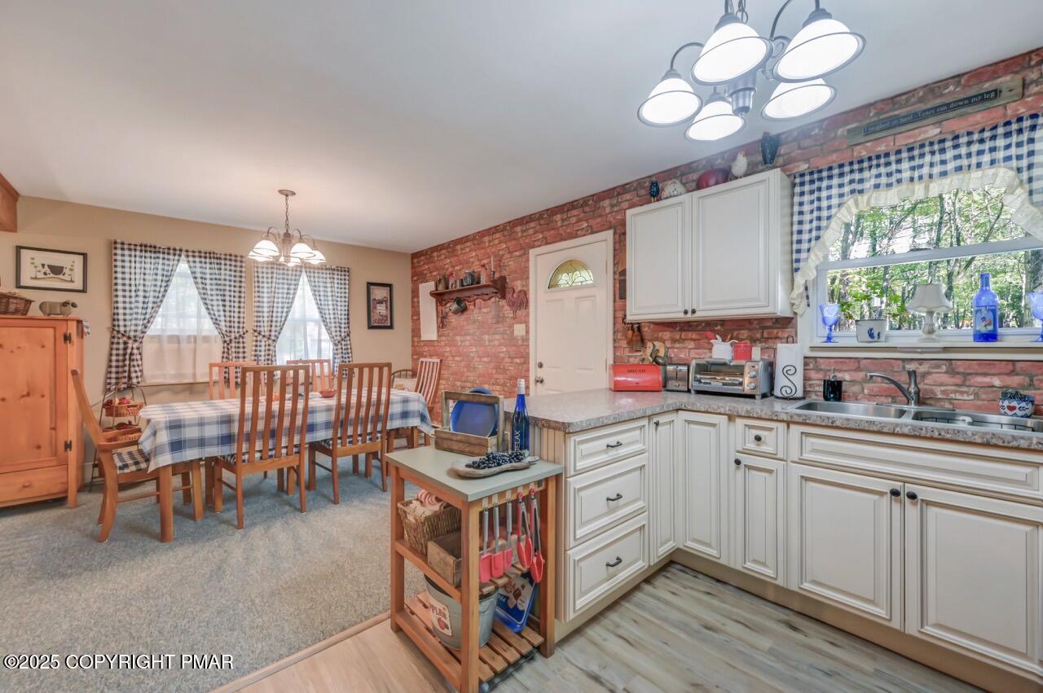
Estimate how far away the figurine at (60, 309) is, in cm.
311.0
